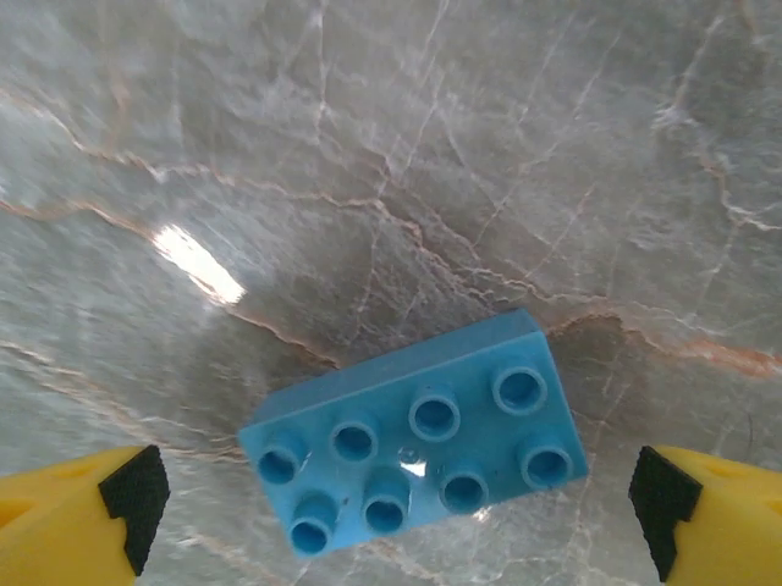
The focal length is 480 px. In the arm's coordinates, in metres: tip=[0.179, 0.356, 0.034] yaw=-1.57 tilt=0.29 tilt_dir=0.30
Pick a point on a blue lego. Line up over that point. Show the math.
Blue lego: pixel (441, 427)
Going straight down, the gripper lands at: (397, 468)
Error right in the image ≈ 0.008 m
Error up in the image ≈ 0.010 m
Image right, in the arm's axes = (cos(yaw), sin(yaw)) = (cos(-1.57), sin(-1.57)) = (0.001, -1.000)
Image up, in the arm's axes = (-sin(yaw), cos(yaw)) = (1.000, 0.001)
Move = error right · image right + error up · image up = 0.008 · (0.001, -1.000) + 0.010 · (1.000, 0.001) = (0.010, -0.008) m
New position = tip + move = (0.179, 0.356) + (0.010, -0.008) = (0.189, 0.348) m
Length of the move = √(0.010² + (-0.008)²) = 0.013 m
Lined up before moving (within 0.02 m)? 0.013 < 0.02, so yes
